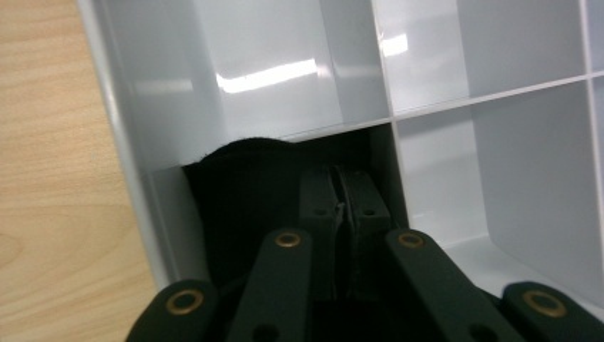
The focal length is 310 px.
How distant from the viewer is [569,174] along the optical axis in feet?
0.33

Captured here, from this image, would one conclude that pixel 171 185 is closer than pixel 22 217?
Yes

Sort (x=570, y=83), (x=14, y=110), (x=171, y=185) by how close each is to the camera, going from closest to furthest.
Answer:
(x=171, y=185), (x=570, y=83), (x=14, y=110)

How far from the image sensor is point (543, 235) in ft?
0.39

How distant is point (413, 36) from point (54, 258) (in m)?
0.19

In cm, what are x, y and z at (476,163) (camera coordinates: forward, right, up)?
(14.6, 8.4, 0.3)

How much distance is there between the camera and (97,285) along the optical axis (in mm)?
136

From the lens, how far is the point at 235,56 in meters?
0.13

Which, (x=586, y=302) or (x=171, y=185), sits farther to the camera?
(x=586, y=302)

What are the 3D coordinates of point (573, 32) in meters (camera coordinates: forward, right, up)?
(0.091, 0.081, 0.041)

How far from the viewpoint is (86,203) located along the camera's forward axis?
0.431ft

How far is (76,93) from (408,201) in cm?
13.5

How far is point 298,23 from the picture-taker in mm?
131

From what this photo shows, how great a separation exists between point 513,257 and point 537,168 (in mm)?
46

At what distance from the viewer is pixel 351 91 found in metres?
0.12

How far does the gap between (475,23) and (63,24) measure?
16.9 cm

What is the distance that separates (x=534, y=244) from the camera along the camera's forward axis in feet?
0.40
